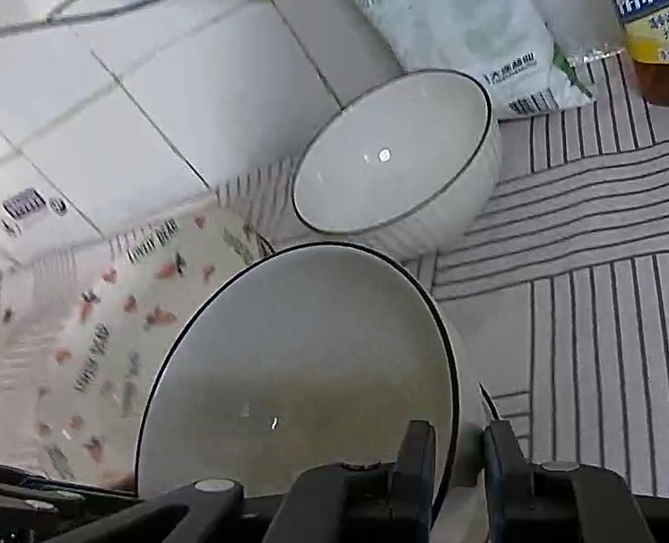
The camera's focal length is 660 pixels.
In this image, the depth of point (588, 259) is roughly 30.6 cm.
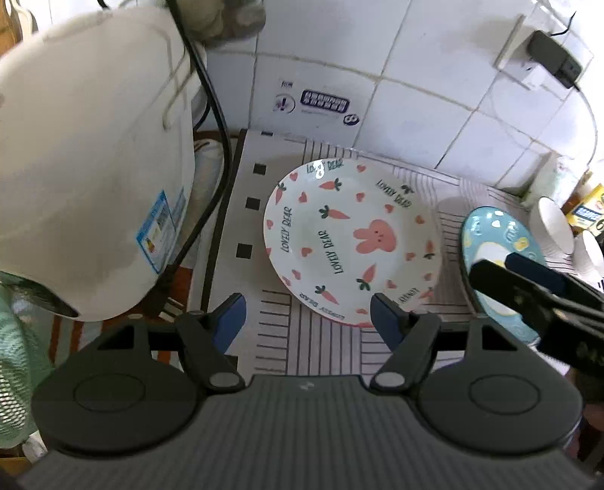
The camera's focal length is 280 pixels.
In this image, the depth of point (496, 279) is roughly 15.8 cm.
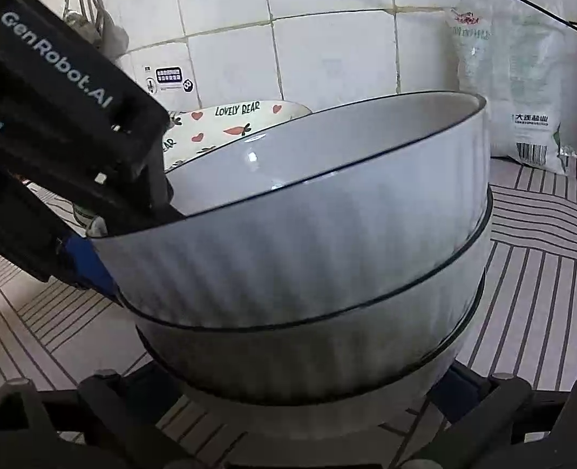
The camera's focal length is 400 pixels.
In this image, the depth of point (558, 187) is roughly 26.0 cm.
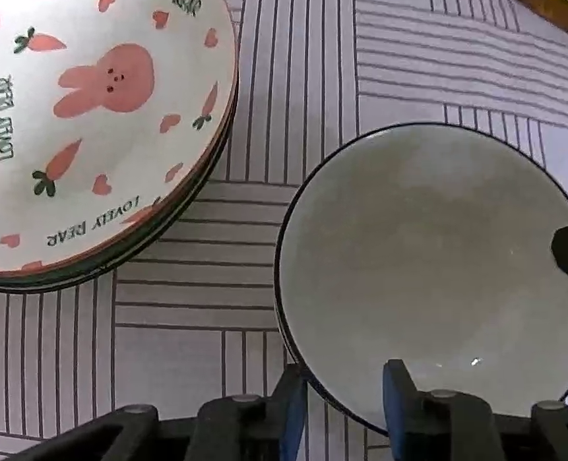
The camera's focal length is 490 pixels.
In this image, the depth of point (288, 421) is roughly 10.0 cm.
